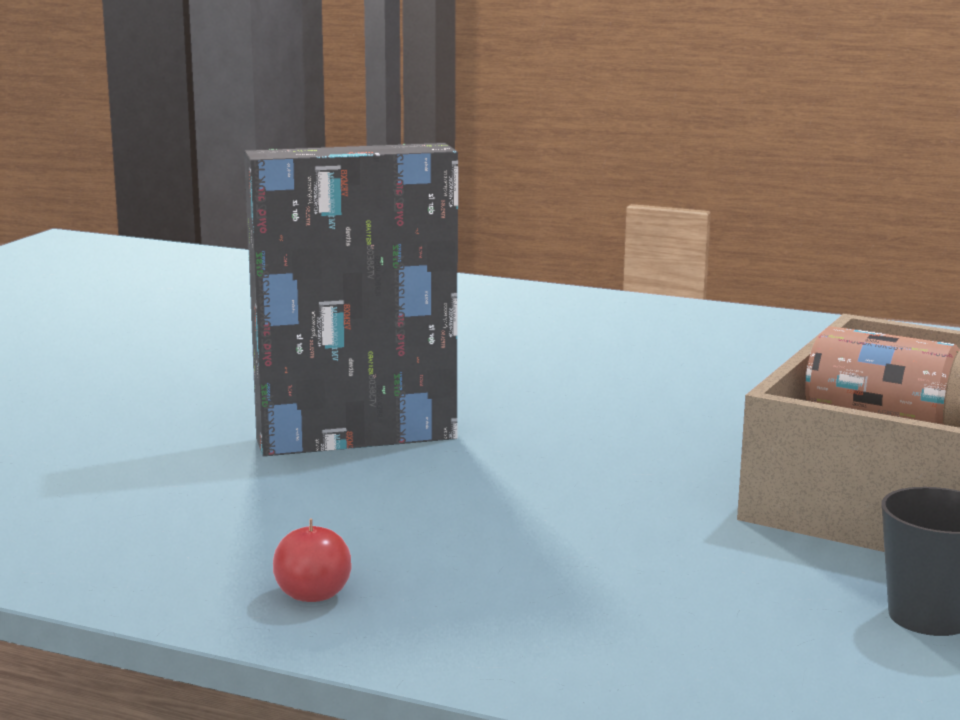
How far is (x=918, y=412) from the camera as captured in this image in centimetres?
133.2

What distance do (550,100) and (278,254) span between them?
3.01 meters

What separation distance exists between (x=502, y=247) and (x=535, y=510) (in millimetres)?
3188

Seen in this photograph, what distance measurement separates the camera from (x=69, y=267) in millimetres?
2198

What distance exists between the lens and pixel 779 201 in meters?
4.23

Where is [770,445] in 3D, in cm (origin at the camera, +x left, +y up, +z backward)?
(-25.6, -7.5, -131.2)

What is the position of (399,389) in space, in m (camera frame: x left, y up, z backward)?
(0.081, -0.030, -1.503)

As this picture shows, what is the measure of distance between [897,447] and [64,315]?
1150mm

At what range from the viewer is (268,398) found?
1469 mm

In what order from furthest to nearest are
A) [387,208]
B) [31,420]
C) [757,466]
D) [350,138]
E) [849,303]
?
[350,138] > [849,303] > [31,420] > [387,208] > [757,466]

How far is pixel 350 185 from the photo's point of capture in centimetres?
142.6

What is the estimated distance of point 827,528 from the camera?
1306 mm

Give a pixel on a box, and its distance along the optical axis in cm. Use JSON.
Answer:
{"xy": [353, 295], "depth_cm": 146.0}

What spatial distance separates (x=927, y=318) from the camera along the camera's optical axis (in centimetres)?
421.1

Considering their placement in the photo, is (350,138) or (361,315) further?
(350,138)

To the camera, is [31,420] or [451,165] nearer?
[451,165]

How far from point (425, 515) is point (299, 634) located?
9.52 inches

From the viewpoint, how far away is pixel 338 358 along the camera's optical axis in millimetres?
1475
